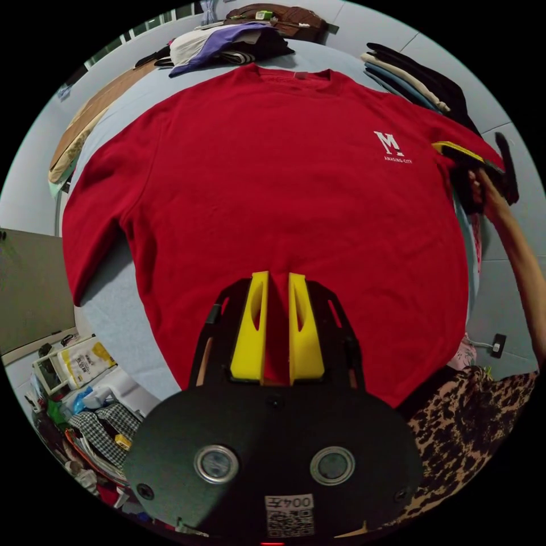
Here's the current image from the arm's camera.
Compared with the point at column 189, row 169, is the point at column 389, row 392 closer to the camera? Yes or no?

no

Which is at a greater distance from the camera, the point at column 308, row 354 or the point at column 194, row 148?

The point at column 194, row 148.

what's the real distance the point at column 389, row 392 to the point at column 189, row 169
Report lengths in cm.

About 45.8 cm, straight-line.

